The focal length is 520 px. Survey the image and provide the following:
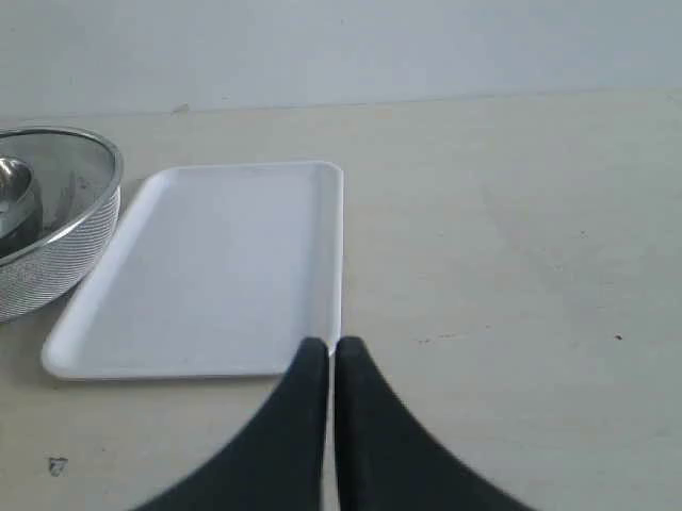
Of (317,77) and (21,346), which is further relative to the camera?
(317,77)

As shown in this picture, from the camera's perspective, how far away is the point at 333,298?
37.0cm

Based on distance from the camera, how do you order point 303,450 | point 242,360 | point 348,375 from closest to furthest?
point 303,450, point 348,375, point 242,360

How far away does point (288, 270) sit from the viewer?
0.401 m

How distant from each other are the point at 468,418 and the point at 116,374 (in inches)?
8.38

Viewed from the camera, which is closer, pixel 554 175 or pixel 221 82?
pixel 554 175

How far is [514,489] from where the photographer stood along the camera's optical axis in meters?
0.260

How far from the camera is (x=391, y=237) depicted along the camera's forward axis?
1.403ft

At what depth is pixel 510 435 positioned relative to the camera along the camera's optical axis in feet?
0.926

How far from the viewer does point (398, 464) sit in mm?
69

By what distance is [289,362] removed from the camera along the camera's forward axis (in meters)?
0.331

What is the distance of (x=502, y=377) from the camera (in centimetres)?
31.3

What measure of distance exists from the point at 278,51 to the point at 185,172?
191 millimetres

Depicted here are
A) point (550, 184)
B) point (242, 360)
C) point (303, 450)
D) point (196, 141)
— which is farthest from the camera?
point (196, 141)

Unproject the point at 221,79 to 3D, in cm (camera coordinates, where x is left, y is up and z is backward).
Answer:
(14.2, 18.5, -63.3)

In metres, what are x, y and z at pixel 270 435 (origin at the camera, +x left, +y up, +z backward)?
(0.010, -0.029, -0.076)

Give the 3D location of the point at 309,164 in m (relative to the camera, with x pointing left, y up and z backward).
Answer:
(0.030, 0.068, -0.520)

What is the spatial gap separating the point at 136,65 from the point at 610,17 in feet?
1.761

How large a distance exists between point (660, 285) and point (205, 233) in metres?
0.346

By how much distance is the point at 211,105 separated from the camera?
2.146 ft

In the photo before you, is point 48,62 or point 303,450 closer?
point 303,450

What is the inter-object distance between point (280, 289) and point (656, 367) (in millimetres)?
244

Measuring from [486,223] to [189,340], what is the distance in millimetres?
251
